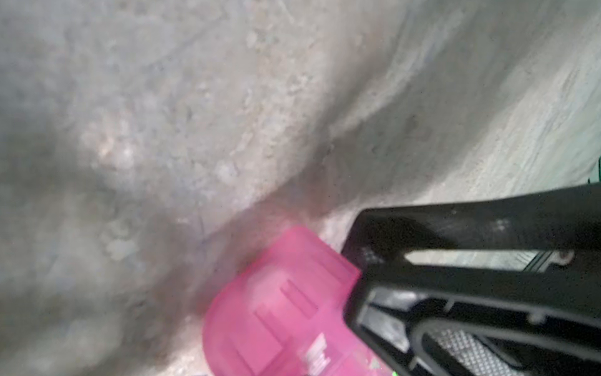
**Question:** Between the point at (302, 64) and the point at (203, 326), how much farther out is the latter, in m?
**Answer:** 0.02 metres

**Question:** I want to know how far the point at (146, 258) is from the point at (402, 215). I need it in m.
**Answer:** 0.07 metres

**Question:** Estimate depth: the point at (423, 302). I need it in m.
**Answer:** 0.10 metres

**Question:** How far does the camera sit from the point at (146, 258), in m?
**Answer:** 0.08 metres

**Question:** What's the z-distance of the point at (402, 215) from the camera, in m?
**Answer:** 0.12 metres

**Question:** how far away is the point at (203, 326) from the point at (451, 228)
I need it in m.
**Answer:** 0.07 metres

